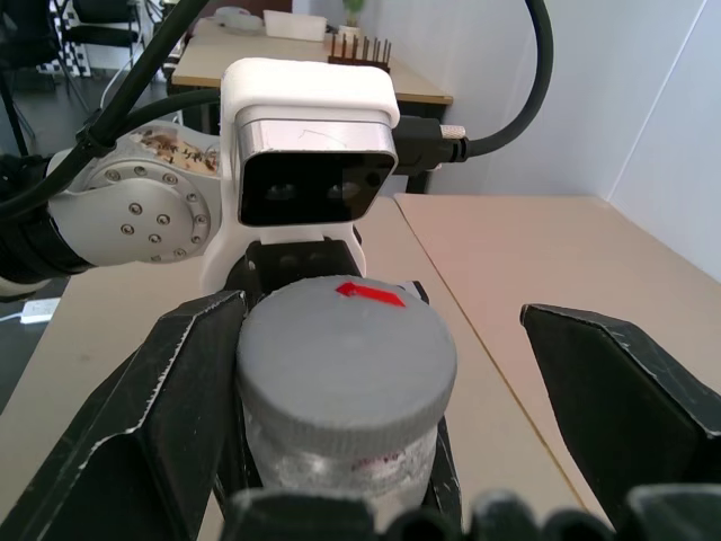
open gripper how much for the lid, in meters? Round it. 0.04 m
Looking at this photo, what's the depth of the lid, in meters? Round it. 0.09 m
